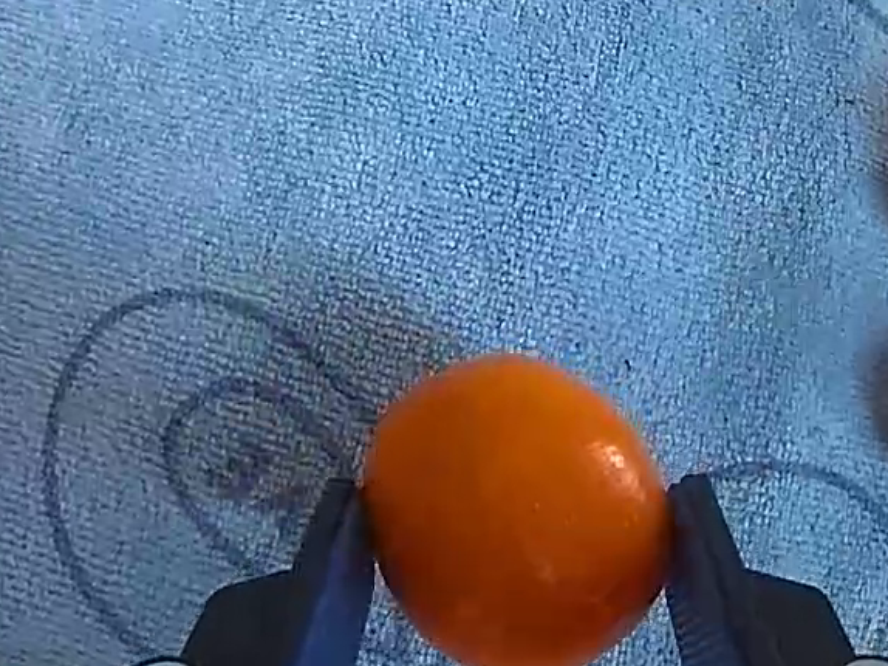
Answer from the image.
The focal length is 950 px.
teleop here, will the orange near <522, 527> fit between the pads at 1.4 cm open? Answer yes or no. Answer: No
